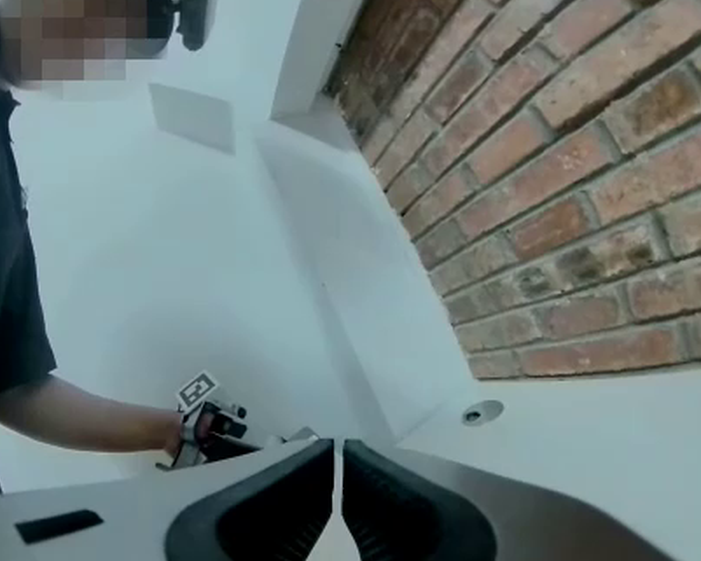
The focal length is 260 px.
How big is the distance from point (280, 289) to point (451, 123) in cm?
43.9

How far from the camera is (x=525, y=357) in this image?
14.05 inches

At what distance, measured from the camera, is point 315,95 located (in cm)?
51.1

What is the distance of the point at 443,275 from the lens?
46.3 cm

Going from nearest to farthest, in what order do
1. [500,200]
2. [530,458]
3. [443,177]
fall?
[530,458], [500,200], [443,177]

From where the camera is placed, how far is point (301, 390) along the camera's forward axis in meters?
0.500

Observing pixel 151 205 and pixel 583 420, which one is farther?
pixel 151 205

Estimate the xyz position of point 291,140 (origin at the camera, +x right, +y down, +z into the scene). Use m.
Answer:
(-0.119, -0.289, 0.513)

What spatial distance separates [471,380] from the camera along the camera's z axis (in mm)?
461

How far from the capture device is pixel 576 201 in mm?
251

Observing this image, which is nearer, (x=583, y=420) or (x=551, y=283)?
(x=583, y=420)

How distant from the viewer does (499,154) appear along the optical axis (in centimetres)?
31.4

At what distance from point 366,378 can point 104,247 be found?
0.599 meters

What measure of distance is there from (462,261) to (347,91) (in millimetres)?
422

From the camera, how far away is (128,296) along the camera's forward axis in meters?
0.433

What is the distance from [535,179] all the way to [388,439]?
1.492ft

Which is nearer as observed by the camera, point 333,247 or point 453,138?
point 453,138

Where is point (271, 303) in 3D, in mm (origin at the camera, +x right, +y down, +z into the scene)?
(-166, 46, 540)

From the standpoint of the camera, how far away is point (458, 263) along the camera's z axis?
42.6 cm

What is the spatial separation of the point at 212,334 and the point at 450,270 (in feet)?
1.515

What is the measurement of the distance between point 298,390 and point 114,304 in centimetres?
41.3

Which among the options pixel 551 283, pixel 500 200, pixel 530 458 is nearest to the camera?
pixel 530 458

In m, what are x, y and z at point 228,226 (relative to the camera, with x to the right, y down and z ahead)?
(-0.272, -0.126, 0.562)
